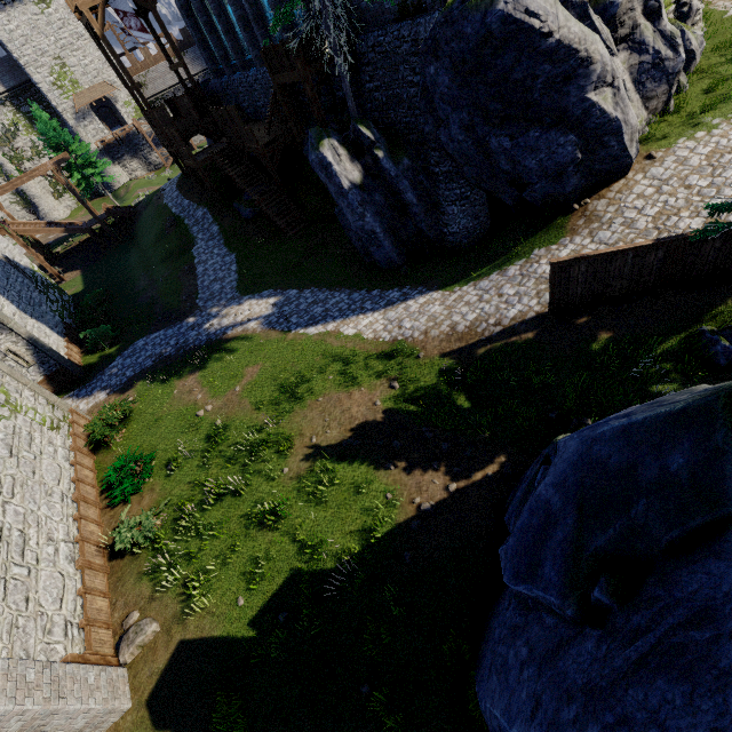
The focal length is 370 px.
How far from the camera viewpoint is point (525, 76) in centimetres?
1050

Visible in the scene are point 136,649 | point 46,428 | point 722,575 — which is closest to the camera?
point 722,575

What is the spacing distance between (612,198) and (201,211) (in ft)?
87.6

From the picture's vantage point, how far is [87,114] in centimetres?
4847

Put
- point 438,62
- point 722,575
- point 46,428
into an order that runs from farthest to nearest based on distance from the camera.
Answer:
point 46,428
point 438,62
point 722,575

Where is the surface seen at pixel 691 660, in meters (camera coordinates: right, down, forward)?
(2.77, 2.51, 3.12)

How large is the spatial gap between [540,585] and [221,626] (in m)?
8.37

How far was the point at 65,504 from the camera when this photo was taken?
1295 centimetres

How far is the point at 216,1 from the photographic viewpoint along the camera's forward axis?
23469 millimetres

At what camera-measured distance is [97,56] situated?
153ft

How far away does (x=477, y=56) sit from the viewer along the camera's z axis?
10.4m

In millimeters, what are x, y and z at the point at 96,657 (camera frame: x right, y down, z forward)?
(-6968, 7531, 9469)

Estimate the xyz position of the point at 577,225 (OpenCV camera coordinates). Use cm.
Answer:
(740, -491, 1284)

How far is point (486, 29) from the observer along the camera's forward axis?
980 centimetres

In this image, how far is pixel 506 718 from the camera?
5348 millimetres

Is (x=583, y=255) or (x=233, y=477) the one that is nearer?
(x=583, y=255)

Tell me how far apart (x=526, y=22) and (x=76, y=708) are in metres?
19.7

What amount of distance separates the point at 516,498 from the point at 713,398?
5020 mm

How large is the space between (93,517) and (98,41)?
31.5 metres

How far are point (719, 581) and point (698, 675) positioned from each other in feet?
3.05

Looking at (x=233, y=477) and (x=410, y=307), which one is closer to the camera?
(x=233, y=477)

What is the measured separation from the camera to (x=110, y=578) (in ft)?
39.1

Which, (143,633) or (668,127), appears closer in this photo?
(143,633)
